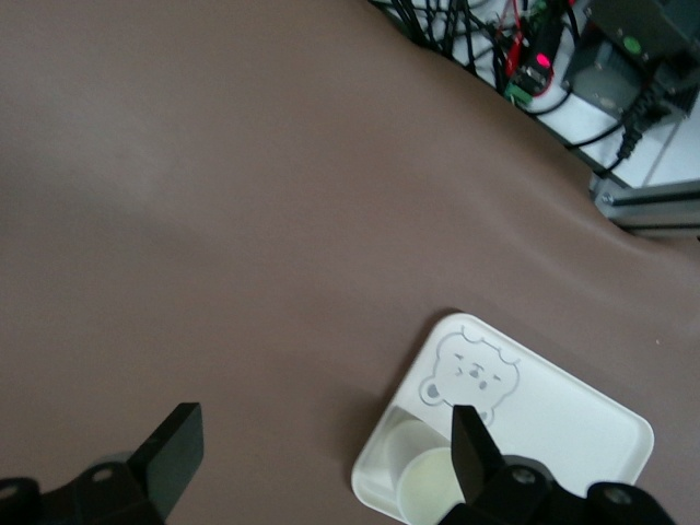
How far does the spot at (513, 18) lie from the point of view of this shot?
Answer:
42.7 centimetres.
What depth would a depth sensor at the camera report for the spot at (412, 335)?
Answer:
43.4 centimetres.
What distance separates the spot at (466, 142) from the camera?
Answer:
43.2 centimetres.
